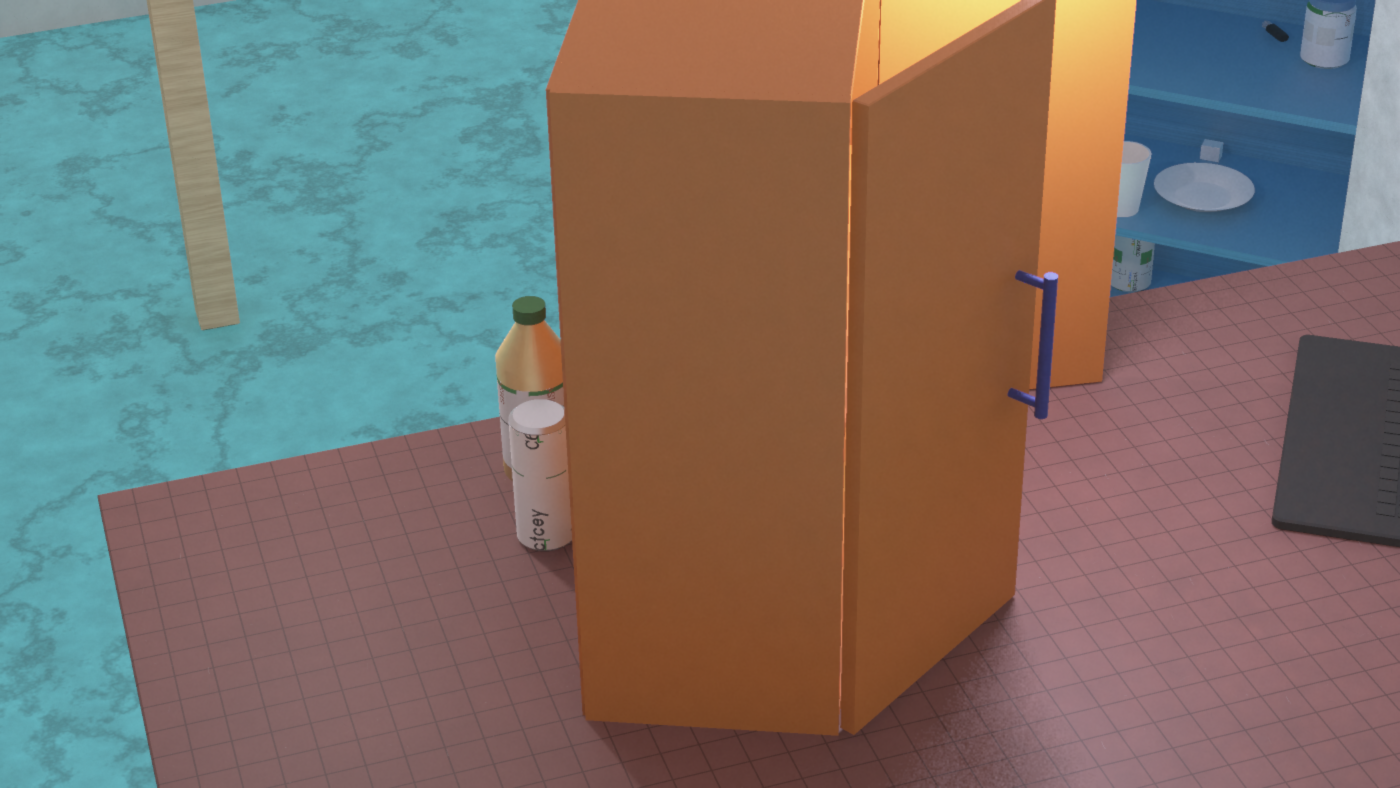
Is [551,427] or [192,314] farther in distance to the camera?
[192,314]

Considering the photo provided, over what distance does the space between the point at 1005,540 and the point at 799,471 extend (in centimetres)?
30.2

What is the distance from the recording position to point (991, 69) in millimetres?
1744

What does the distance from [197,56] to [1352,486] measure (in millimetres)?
2114

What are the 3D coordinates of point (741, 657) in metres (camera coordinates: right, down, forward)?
(0.033, 0.209, 1.916)

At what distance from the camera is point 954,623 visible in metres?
2.02

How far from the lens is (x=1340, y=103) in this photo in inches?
137.13

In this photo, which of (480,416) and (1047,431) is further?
(480,416)

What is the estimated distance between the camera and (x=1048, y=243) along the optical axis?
7.448 feet

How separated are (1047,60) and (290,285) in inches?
96.83

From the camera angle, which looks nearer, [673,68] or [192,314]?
[673,68]

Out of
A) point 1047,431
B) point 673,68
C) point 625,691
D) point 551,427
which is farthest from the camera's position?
point 1047,431

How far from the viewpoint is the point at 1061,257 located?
228.1 centimetres

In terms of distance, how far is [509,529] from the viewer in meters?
2.19

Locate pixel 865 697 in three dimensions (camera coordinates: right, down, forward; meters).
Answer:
(0.133, 0.244, 1.938)

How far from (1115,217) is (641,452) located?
0.66 m

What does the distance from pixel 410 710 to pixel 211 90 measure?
2.92 m

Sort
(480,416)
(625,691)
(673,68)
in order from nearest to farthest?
(673,68) < (625,691) < (480,416)

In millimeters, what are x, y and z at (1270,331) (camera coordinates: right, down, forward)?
(578, -63, 2445)

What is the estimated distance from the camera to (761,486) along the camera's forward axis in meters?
1.82

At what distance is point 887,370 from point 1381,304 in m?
0.91

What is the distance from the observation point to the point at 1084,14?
2144 millimetres

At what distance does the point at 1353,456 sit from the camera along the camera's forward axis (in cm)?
224.0
